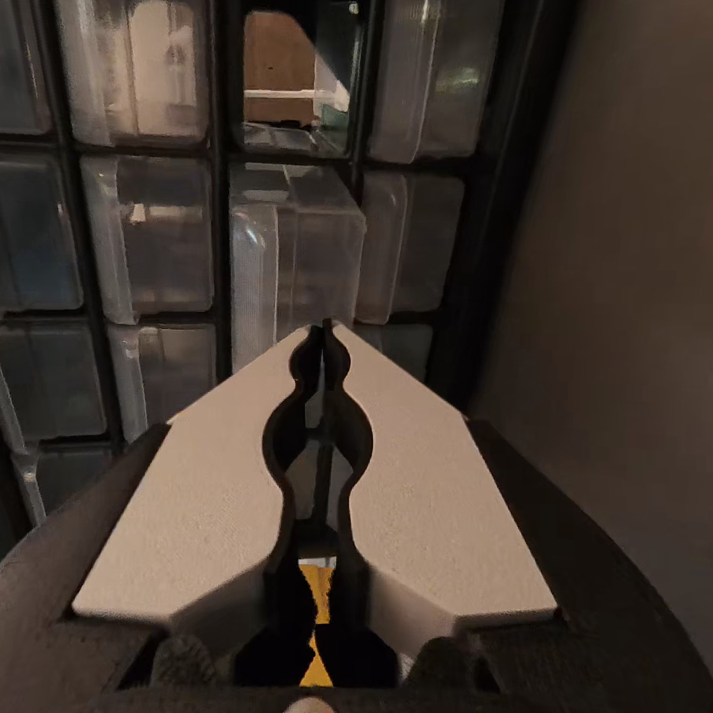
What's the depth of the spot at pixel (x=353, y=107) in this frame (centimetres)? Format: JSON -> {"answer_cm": 17}
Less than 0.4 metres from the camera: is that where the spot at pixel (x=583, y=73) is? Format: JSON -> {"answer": true}
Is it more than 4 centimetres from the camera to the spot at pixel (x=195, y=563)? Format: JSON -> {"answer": true}
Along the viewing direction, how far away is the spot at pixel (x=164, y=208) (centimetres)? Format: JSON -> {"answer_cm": 17}
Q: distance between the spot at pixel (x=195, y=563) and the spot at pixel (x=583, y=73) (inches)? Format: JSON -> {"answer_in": 7}
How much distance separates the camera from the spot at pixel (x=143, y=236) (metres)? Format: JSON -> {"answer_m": 0.17}
